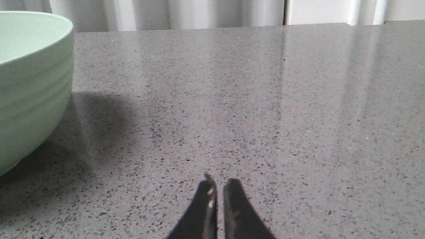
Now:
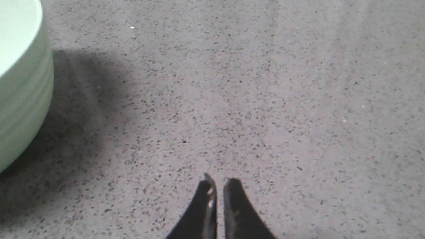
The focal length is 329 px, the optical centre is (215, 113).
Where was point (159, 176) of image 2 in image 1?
[160, 187]
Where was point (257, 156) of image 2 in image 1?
[261, 173]
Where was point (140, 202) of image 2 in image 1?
[138, 207]
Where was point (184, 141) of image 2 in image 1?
[188, 159]
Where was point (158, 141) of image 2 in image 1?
[162, 159]
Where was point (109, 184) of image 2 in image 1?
[108, 192]
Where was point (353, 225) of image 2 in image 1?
[364, 234]
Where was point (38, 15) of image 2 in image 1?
[67, 29]
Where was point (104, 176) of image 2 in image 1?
[103, 185]
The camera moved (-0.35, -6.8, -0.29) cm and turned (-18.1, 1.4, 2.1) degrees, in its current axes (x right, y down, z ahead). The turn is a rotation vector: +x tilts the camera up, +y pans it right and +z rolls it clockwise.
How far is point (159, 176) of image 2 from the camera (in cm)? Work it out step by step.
Same point in image 1: (160, 187)
Lens distortion: small
With the camera's turn undone = (160, 187) rotated by (18.1, -1.4, -2.1) degrees = (154, 84)
Parallax in y = 84 - 176 = -92 px
Pixels from centre = 84 - 113 = -29 px
Depth = (focal length × move down - pixels from centre × move ahead) / parallax = (329 × (-6.8) - (-29) × (-0.29)) / (-92) = (-2237.2 - 8.41) / (-92) = -2245.61 / (-92) = 24.4 cm
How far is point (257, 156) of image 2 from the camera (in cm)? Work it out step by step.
Same point in image 1: (261, 173)
Lens distortion: small
With the camera's turn undone = (261, 173) rotated by (18.1, -1.4, -2.1) degrees = (253, 67)
Parallax in y = 67 - 156 = -89 px
Pixels from centre = 67 - 113 = -46 px
Depth = (focal length × move down - pixels from centre × move ahead) / parallax = (329 × (-6.8) - (-46) × (-0.29)) / (-89) = (-2237.2 - 13.34) / (-89) = -2250.54 / (-89) = 25.3 cm
